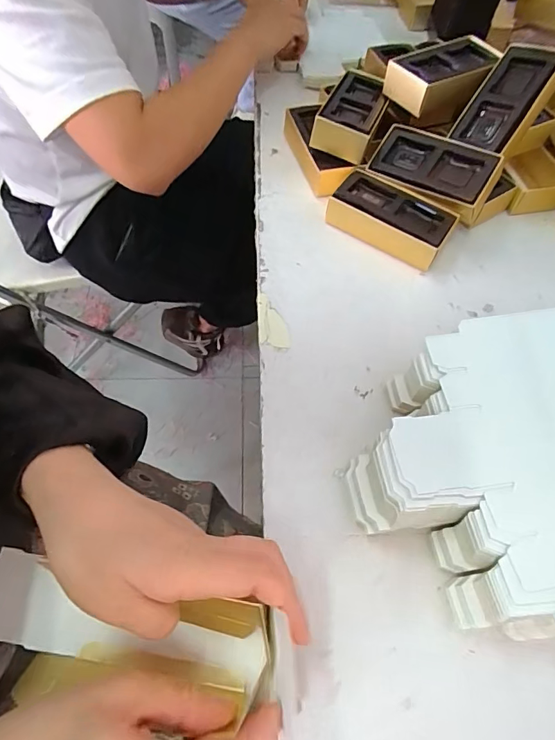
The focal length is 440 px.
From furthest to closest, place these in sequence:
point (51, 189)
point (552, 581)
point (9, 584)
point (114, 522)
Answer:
point (51, 189) → point (9, 584) → point (552, 581) → point (114, 522)

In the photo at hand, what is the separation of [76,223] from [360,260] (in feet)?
1.52

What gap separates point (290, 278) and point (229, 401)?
784mm

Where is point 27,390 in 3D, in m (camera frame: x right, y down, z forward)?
(-0.161, 0.014, 0.282)

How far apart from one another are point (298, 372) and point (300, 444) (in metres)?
0.06

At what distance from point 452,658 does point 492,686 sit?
0.03 m

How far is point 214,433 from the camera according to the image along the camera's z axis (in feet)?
3.67

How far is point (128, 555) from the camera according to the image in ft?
0.68

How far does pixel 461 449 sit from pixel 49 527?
0.25 metres

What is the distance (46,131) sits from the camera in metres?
0.46

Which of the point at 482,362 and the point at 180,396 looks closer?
the point at 482,362

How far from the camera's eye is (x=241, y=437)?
1.12 m

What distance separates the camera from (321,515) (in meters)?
0.29

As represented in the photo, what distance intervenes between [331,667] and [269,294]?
281 mm

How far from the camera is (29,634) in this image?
25.9 centimetres

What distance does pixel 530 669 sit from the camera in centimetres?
25.7

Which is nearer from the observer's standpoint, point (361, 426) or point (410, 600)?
point (410, 600)

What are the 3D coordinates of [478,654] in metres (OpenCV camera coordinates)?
(0.121, 0.171, 0.259)

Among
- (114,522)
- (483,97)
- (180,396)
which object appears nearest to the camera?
(114,522)

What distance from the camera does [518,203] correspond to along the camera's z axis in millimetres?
459

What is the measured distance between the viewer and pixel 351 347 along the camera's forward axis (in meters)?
0.36

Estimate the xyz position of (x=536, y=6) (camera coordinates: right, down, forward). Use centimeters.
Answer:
(35.5, -49.8, 61.1)

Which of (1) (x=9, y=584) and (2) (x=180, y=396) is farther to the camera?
(2) (x=180, y=396)
